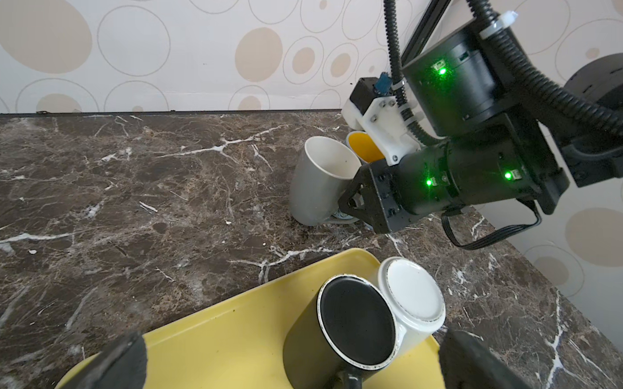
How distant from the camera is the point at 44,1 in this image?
0.36 m

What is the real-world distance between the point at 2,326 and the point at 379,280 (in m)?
0.35

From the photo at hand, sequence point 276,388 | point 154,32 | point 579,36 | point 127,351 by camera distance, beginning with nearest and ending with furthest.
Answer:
point 127,351
point 276,388
point 154,32
point 579,36

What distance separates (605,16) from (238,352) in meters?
0.76

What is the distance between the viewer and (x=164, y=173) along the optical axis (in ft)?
1.39

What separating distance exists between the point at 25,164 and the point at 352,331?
0.42 meters

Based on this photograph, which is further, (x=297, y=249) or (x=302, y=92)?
(x=302, y=92)

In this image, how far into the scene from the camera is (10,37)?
0.36 metres

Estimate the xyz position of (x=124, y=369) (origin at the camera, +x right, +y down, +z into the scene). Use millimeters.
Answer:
(-52, 45, 81)

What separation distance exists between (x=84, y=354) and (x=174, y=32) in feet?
1.44

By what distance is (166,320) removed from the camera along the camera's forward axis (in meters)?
0.30

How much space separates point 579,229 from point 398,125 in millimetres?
544

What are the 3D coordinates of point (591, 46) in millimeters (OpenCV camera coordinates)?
(500, -250, 551)

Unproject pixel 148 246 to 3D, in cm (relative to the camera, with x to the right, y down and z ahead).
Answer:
(-19.4, 5.7, 34.4)

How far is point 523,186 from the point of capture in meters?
0.22

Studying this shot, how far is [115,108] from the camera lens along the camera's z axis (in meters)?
0.49

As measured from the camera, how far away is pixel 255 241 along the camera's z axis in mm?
405

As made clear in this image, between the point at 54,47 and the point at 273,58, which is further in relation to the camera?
the point at 273,58

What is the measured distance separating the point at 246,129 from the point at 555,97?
0.47 m

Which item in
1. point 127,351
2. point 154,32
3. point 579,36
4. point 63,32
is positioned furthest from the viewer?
point 579,36

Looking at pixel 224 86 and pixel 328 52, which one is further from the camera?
pixel 328 52

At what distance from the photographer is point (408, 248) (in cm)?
51.4

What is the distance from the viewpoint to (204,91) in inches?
22.46
